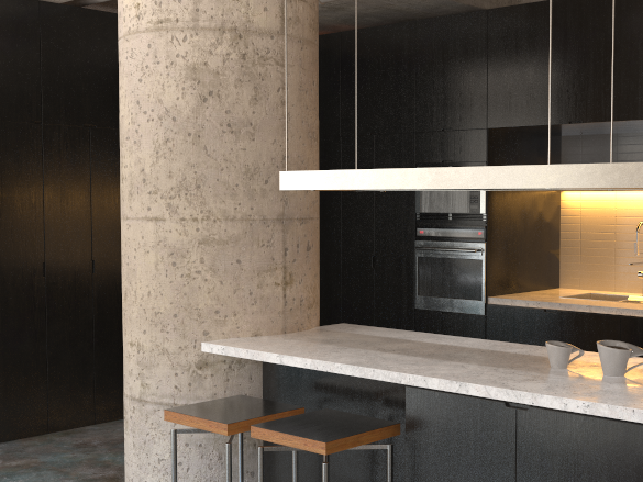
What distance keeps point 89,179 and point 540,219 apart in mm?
3381

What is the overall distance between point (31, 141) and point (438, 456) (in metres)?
4.23

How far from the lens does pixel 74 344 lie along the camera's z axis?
7.19 meters

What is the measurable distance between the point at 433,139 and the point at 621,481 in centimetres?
436

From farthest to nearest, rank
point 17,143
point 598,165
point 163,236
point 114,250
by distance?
1. point 114,250
2. point 17,143
3. point 163,236
4. point 598,165

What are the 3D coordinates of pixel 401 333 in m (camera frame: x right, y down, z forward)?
(0.43, 0.49, 5.14)

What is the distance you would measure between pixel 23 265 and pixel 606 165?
4.61m

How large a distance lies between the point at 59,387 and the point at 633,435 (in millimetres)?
4888

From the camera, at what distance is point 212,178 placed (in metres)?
4.98

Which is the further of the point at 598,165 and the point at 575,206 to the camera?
the point at 575,206

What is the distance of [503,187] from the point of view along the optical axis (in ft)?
12.5

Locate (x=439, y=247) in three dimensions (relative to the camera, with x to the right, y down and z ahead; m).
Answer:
(0.88, 0.05, 7.28)

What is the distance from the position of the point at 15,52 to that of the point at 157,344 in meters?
2.78

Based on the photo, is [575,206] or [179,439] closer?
[179,439]

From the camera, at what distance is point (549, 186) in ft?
12.0

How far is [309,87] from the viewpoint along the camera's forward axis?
5.27 meters

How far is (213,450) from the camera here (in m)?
5.03

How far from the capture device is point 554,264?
301 inches

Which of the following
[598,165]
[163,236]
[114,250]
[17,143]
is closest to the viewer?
[598,165]

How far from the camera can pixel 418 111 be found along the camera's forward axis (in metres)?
7.40

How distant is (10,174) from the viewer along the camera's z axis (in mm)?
6826

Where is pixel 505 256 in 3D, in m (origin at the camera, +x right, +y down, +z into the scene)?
(1.36, 0.11, 7.15)

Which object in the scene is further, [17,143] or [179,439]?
[17,143]
